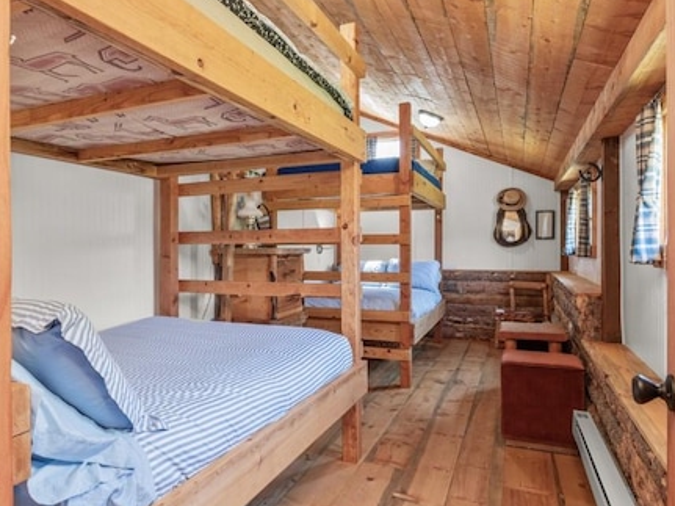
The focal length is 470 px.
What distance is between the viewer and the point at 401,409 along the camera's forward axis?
3353 millimetres

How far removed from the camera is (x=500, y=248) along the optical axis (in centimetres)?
611

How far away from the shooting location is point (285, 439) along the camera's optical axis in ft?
5.42

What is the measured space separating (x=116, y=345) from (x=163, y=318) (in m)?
0.64

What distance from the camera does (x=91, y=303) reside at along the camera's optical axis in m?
2.77

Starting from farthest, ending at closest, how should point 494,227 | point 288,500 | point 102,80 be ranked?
1. point 494,227
2. point 288,500
3. point 102,80

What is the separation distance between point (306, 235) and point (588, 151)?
6.33 ft

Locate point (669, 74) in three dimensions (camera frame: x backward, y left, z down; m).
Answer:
(-0.96, -0.63, -0.34)

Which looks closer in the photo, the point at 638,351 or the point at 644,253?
the point at 644,253

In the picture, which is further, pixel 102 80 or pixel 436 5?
pixel 436 5

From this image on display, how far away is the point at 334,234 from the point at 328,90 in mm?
767

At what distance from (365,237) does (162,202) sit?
160cm

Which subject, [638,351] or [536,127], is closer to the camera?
[638,351]

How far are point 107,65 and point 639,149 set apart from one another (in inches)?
86.4

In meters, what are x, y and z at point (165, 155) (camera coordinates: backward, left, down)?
(-2.45, 0.94, -0.52)

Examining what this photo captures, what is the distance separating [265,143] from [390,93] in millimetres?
2279

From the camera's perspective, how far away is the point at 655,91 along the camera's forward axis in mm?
2019

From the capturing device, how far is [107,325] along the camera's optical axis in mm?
2880

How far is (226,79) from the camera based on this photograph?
1201 mm

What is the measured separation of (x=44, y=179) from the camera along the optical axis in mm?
2422

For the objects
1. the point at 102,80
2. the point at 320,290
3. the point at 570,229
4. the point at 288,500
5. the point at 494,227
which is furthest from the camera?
the point at 494,227

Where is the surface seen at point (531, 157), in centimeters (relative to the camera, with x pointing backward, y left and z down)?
(-506, -197, -98)

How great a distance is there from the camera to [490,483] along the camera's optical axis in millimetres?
2341
